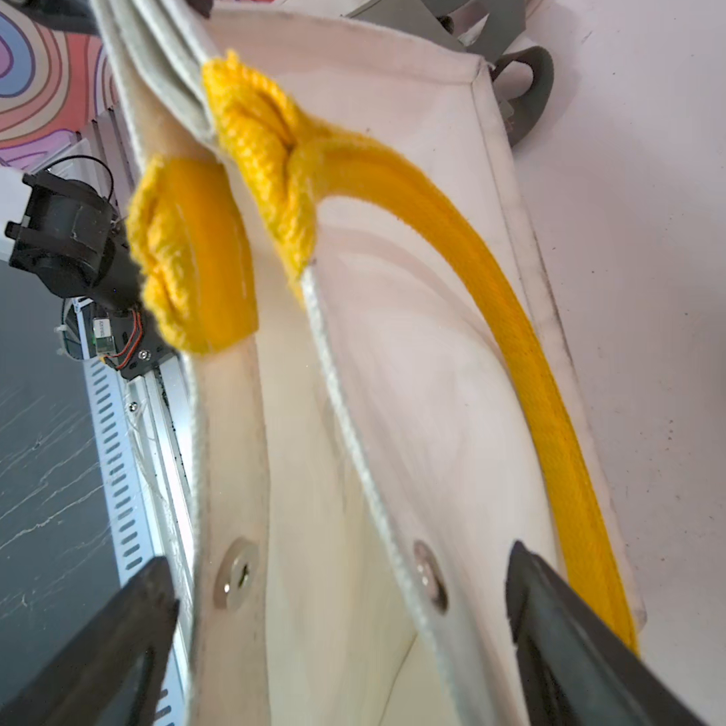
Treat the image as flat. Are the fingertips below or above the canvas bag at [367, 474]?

The fingertips appear below the canvas bag at [367, 474] in the image.

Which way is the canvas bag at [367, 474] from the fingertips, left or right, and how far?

Best guess: 0.3 cm right.

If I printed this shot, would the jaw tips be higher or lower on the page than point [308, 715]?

In the shot, the jaw tips appear higher than point [308, 715].

